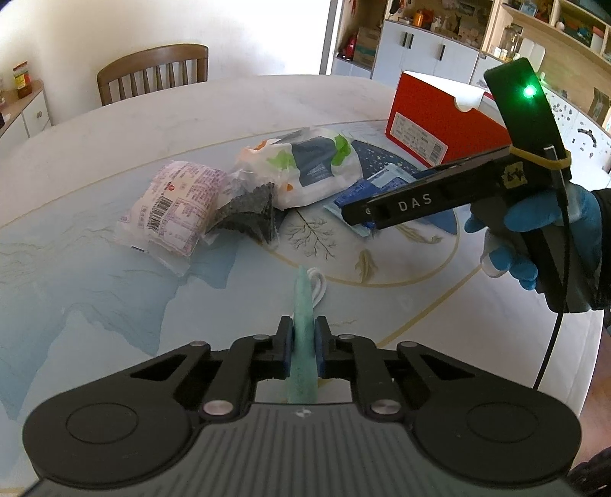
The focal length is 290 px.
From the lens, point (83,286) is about 17 centimeters away.
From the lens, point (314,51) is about 116 centimeters away.
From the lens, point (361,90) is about 56 centimeters away.
